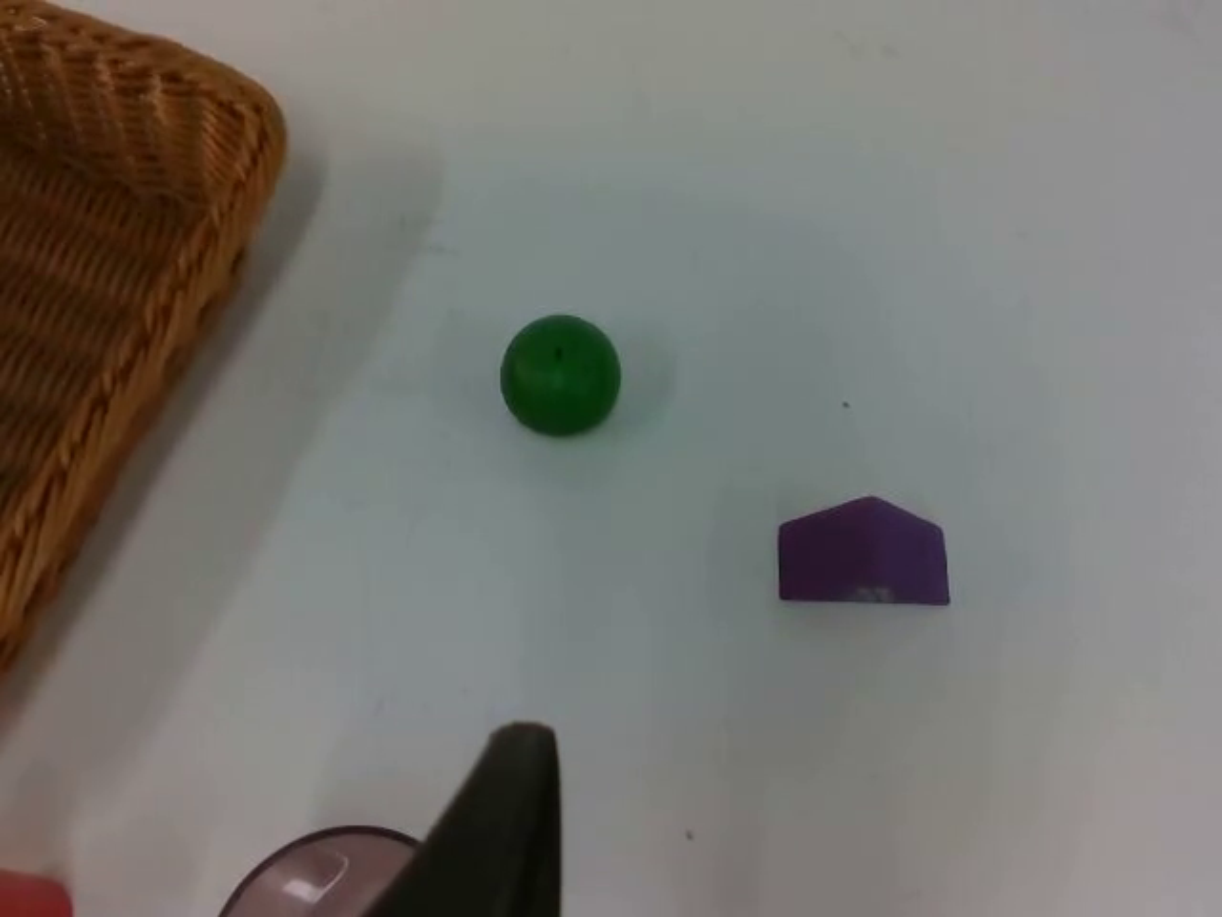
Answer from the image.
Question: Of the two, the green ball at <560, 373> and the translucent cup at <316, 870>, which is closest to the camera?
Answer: The translucent cup.

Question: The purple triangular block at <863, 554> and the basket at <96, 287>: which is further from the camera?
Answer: The basket.

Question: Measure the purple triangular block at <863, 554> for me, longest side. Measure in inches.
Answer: Approximately 2.3 inches.

